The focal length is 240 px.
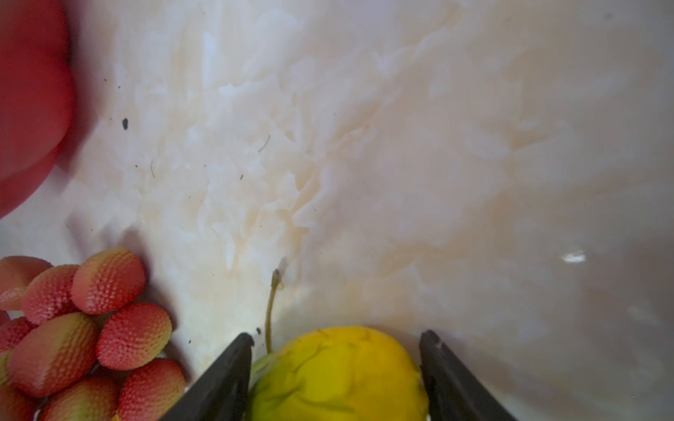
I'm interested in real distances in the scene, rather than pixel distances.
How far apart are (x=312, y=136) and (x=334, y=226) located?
1.51 inches

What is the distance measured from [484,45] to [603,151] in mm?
44

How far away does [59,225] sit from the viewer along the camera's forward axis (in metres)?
0.231

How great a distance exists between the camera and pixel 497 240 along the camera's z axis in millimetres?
81

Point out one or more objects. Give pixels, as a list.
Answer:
- papaya [339,375]

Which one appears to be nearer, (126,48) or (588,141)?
(588,141)

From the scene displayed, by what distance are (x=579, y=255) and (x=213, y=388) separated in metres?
0.113

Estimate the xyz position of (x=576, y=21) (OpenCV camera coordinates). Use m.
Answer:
(0.067, -0.049, 0.065)

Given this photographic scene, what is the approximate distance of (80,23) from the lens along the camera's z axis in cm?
16.1

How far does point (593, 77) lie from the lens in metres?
0.065

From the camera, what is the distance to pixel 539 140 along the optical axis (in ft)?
0.237

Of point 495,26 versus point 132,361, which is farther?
point 132,361

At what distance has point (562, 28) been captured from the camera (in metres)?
0.066

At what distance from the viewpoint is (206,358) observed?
0.162 m

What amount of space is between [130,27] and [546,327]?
0.247 metres

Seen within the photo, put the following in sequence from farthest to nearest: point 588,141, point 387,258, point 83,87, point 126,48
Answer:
point 83,87, point 126,48, point 387,258, point 588,141

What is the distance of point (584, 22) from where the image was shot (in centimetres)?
6.4

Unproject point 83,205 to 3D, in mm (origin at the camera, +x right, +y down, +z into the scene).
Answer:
(-216, -4, 203)
